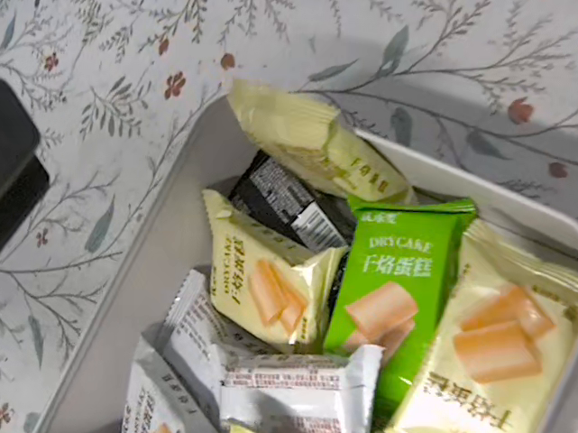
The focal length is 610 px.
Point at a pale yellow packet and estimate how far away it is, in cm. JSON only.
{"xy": [470, 414], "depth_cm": 20.2}
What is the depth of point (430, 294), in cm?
22.8
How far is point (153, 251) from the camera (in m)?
0.282
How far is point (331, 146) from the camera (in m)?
0.222
